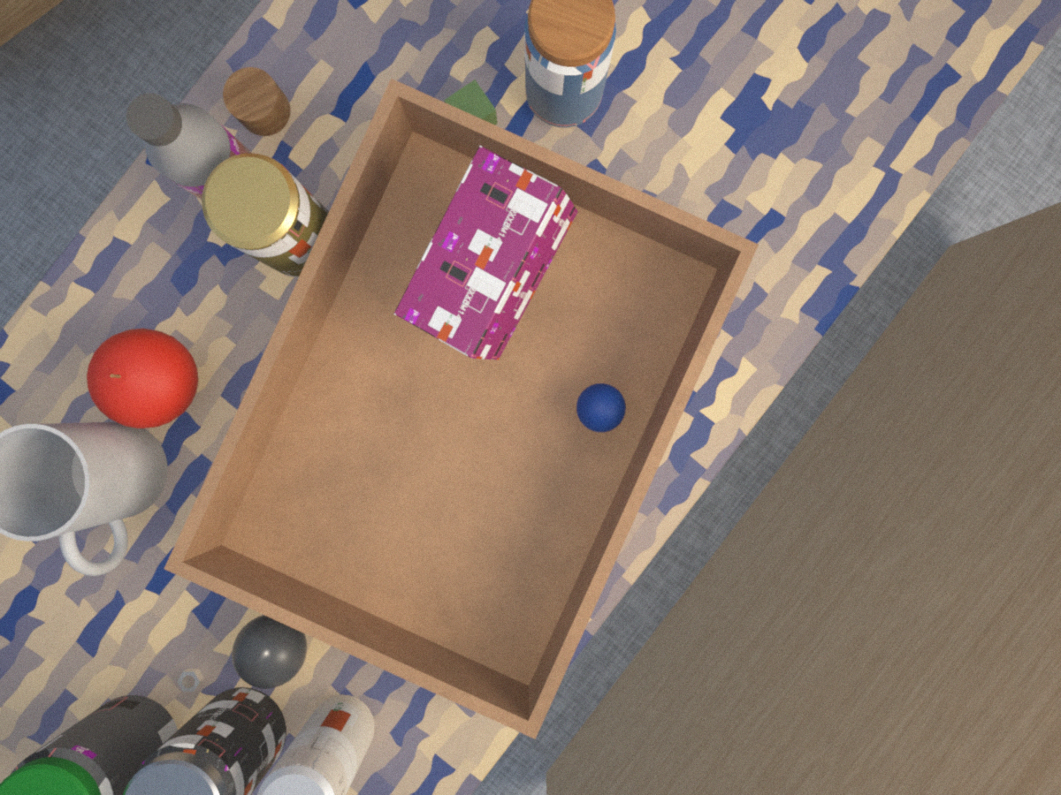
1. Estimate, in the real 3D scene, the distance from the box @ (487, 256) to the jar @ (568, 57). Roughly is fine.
approximately 6 in
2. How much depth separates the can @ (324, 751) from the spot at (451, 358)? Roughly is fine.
approximately 4 in
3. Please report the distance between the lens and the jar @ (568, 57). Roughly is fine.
approximately 20 in
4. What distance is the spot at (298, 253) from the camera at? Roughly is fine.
approximately 23 in
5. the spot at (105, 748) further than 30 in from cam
no
